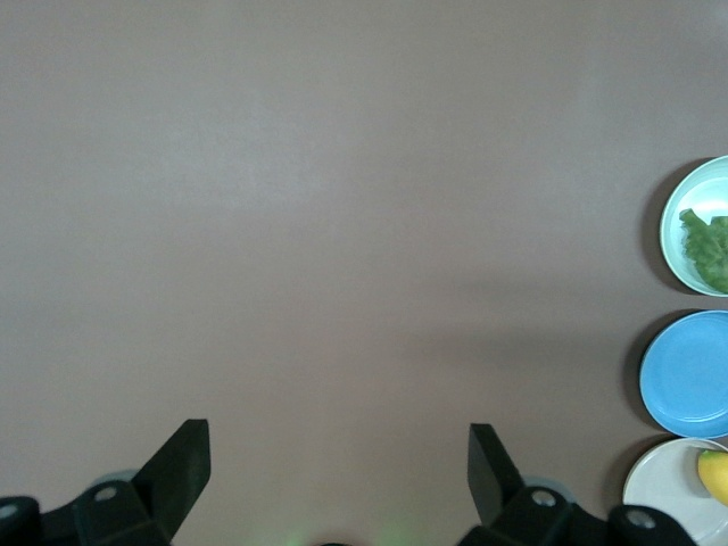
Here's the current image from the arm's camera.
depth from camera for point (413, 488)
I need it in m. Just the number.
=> 0.692
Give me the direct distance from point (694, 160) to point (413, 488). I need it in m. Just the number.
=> 0.635
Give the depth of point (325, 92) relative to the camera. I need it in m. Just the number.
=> 0.609
